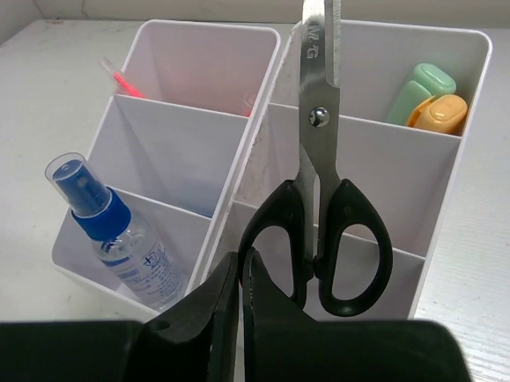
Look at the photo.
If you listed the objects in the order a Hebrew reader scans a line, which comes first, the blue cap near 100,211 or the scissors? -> the scissors
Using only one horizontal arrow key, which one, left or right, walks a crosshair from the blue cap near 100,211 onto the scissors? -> right
